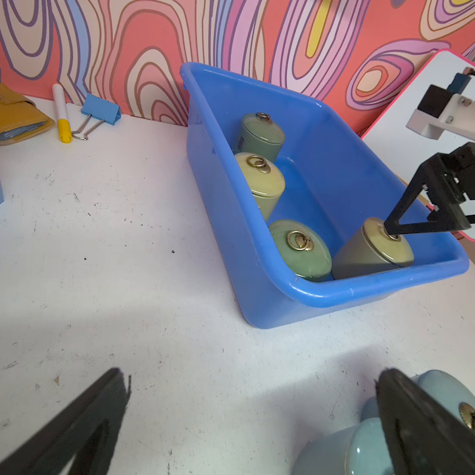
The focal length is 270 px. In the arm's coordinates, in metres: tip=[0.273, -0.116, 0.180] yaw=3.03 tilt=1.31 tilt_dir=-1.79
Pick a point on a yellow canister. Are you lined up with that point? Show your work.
Yellow canister: pixel (375, 251)
Going straight down, the gripper lands at: (171, 466)
Error right in the picture ≈ 0.204 m
Error up in the picture ≈ 0.203 m
Picture right, in the arm's axes = (cos(yaw), sin(yaw)) = (cos(3.03), sin(3.03)) = (-0.994, 0.111)
Picture up, in the arm's axes = (-sin(yaw), cos(yaw)) = (-0.111, -0.994)
Move = error right × picture right + error up × picture up = 0.204 × (-0.994, 0.111) + 0.203 × (-0.111, -0.994) = (-0.225, -0.179) m
New position = tip + move = (0.273, -0.116) + (-0.225, -0.179) = (0.048, -0.295) m
Distance to move = √((-0.225)² + (-0.179)²) = 0.288 m
Lined up (within 0.02 m)? 0.288 ≥ 0.02, so no
